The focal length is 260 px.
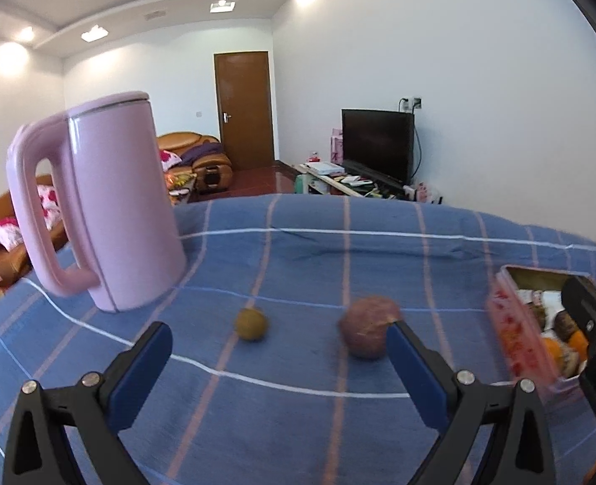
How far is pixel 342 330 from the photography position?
17.8cm

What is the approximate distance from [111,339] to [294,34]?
12.300 ft

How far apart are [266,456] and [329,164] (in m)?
2.25

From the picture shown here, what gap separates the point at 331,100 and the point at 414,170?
127.8 cm

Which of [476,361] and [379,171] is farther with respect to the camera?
[379,171]

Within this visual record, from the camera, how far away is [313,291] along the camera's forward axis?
0.25 meters

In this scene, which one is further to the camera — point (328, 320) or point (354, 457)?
point (328, 320)

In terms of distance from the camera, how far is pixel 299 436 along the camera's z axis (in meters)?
0.13

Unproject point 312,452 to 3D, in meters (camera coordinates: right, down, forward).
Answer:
(0.012, 0.126, 0.117)

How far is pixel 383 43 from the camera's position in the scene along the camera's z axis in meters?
1.38

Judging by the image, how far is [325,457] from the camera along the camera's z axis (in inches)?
4.46

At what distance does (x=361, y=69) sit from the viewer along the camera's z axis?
1720mm

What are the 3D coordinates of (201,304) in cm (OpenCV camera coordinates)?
(-9.5, 6.2, 23.6)

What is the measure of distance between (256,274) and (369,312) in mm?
144

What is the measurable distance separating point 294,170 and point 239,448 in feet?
12.16

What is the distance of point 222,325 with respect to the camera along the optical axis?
0.21 metres

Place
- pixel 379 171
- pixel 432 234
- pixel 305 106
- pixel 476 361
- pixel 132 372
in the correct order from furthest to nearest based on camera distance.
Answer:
1. pixel 305 106
2. pixel 379 171
3. pixel 432 234
4. pixel 476 361
5. pixel 132 372

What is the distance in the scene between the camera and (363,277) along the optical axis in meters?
0.26

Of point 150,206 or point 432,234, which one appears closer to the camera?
point 150,206

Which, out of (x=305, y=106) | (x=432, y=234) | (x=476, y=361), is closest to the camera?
(x=476, y=361)

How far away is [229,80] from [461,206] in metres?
3.80

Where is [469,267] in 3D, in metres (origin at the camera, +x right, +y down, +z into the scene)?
(0.198, 0.027, 0.249)

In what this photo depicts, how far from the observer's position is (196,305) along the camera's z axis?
23.6 centimetres
